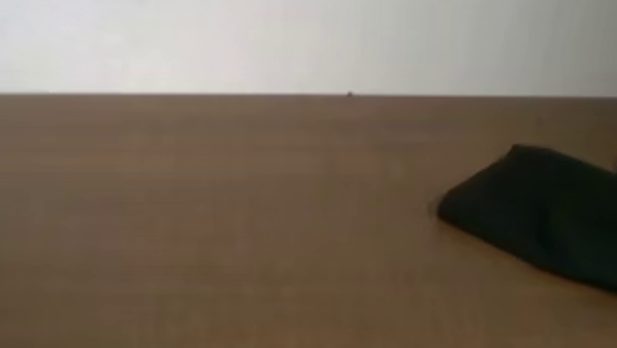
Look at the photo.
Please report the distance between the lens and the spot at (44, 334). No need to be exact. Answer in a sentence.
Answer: The depth of the spot at (44, 334) is 34 cm.
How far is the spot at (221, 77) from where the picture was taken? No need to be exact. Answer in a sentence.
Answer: Looking through the camera, the spot at (221, 77) is about 62 cm away.
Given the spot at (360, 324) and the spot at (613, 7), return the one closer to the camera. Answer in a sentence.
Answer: Between the spot at (360, 324) and the spot at (613, 7), the lens is nearest to the spot at (360, 324).
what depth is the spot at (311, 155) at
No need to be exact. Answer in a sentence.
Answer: The spot at (311, 155) appears at a camera distance of 53 cm.
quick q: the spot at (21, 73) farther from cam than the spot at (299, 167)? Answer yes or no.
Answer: Yes.
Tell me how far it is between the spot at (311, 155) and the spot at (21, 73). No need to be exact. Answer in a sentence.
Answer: The vector from the spot at (311, 155) to the spot at (21, 73) has a length of 28 cm.
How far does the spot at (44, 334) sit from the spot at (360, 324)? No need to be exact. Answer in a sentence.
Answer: A string stretched from the spot at (360, 324) to the spot at (44, 334) would measure 17 cm.
